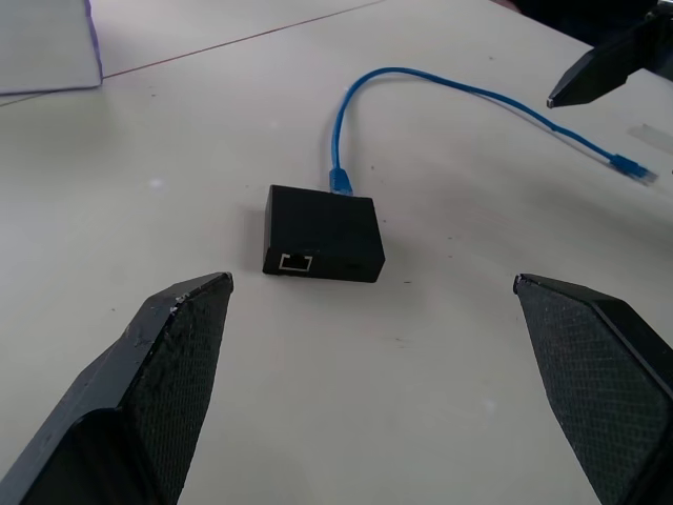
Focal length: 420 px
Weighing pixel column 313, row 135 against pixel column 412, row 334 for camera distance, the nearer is pixel column 412, row 334.
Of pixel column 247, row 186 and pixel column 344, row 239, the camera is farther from pixel column 247, row 186.
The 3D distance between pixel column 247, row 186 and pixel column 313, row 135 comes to 7.2 centimeters.
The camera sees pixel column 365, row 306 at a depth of 19.6 centimeters.
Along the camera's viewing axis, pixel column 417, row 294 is 20.9 centimeters out.
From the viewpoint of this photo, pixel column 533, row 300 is 9.5 centimeters away.
